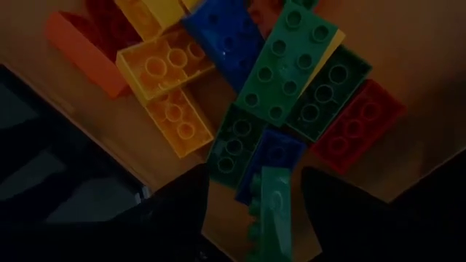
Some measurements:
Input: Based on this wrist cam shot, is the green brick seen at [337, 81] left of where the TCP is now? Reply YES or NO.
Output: NO
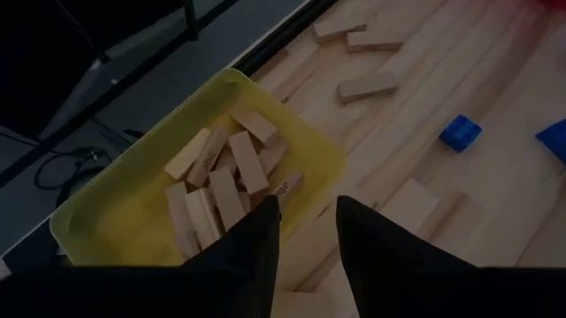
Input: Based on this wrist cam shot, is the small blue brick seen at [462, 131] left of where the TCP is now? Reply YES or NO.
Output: NO
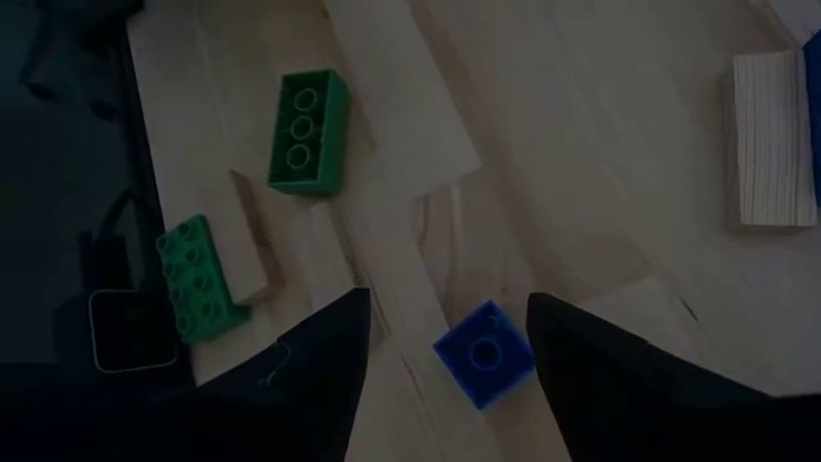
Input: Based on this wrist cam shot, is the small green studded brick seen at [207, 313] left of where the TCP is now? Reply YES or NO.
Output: YES
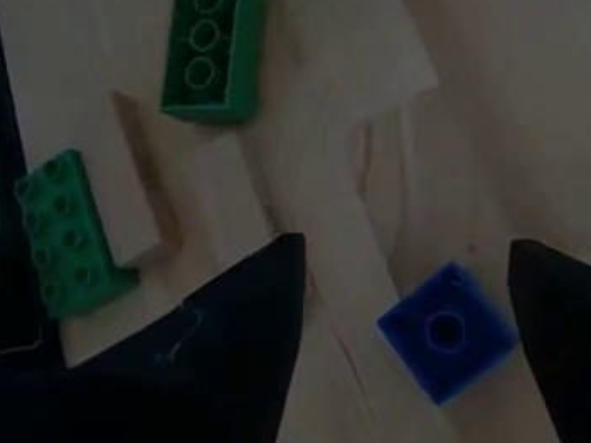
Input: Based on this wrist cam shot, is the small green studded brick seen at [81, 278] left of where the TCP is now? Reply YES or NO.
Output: YES
